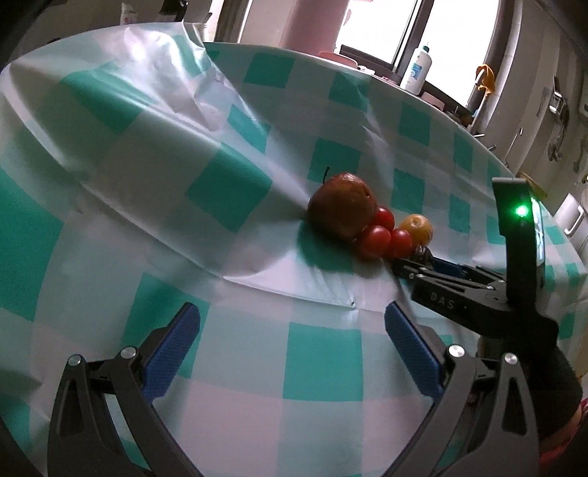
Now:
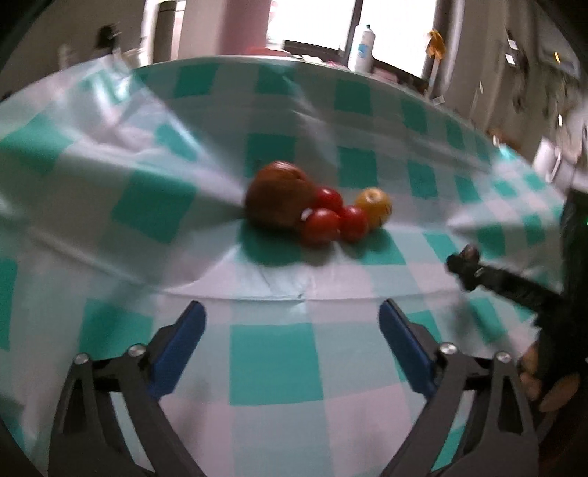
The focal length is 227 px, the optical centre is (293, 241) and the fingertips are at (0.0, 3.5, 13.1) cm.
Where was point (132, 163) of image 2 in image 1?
[214, 141]
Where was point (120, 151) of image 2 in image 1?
[198, 125]
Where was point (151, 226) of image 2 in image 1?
[223, 211]
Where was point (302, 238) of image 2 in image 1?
[357, 250]
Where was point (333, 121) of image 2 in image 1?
[394, 143]
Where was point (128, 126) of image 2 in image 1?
[203, 100]
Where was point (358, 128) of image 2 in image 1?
[414, 155]
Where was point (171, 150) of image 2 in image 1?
[243, 136]
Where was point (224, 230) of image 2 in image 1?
[288, 229]
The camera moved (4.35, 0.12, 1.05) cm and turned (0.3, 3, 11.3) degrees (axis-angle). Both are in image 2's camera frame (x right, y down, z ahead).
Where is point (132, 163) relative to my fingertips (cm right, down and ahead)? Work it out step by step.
Match in image 1: (214, 141)
Lens distortion: too large to triangulate
Estimated depth ~ 12.7 cm
Right of the camera ~ -11.6 cm
Down from the camera ~ -5.7 cm
Offset = (right, down, depth) - fingertips = (-11.6, -5.7, 12.7) - (0.0, 3.5, 13.1) = (-11.6, -9.2, -0.4) cm
Between the fingers? no
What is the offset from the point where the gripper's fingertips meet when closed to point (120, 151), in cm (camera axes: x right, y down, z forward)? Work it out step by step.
Match in image 1: (198, 125)
Lens distortion: too large to triangulate
Estimated depth ~ 12.8 cm
Right of the camera ~ -13.5 cm
Down from the camera ~ -7.1 cm
Offset = (right, down, depth) - fingertips = (-13.5, -7.1, 12.8) - (0.0, 3.5, 13.1) = (-13.5, -10.6, -0.3) cm
Between the fingers? no
